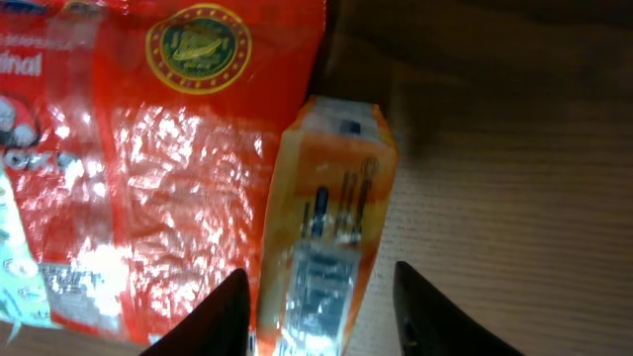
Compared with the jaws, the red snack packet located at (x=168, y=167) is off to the left.
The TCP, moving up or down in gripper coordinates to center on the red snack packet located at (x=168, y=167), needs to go 3.4 cm up.
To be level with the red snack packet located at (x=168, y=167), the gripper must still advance 1.5 cm.
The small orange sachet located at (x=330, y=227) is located 3.3 cm from the end effector's fingertips.
